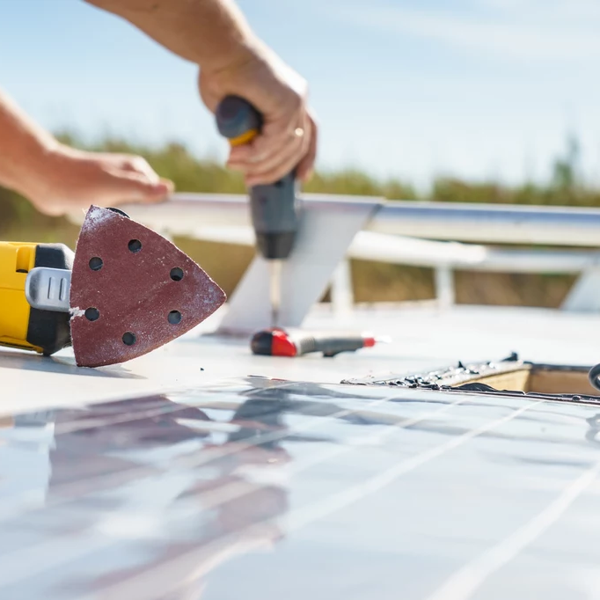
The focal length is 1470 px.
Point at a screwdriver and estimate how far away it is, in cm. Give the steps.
Location: (264, 196)
Edges: (236, 96), (277, 325)
Size in the image = √((277 − 236)² + (325 − 96)²) = 233 px
Physical size ≈ 18.7 cm
Distance from the camera = focal length × physical size / size in the image = 1470 × 18.7 / 233 = 118.0 cm
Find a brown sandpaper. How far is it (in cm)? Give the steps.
Location: (133, 291)
Edges: (76, 242), (181, 334)
Size in the image = √((181 − 76)² + (334 − 242)²) = 140 px
Physical size ≈ 8.0 cm
Distance from the camera = focal length × physical size / size in the image = 1470 × 8.0 / 140 = 84.0 cm
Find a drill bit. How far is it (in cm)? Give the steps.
Location: (275, 289)
Edges: (275, 259), (275, 326)
Size in the image = 326 − 259 = 67 px
Physical size ≈ 5.6 cm
Distance from the camera = focal length × physical size / size in the image = 1470 × 5.6 / 67 = 122.9 cm
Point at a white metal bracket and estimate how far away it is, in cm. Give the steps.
Location: (298, 267)
Edges: (234, 333), (363, 200)
Size in the image = √((363 − 234)² + (333 − 200)²) = 185 px
Physical size ≈ 15.4 cm
Distance from the camera = focal length × physical size / size in the image = 1470 × 15.4 / 185 = 122.4 cm
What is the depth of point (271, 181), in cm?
116.2
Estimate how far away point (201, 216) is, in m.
1.292
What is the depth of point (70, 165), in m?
1.280
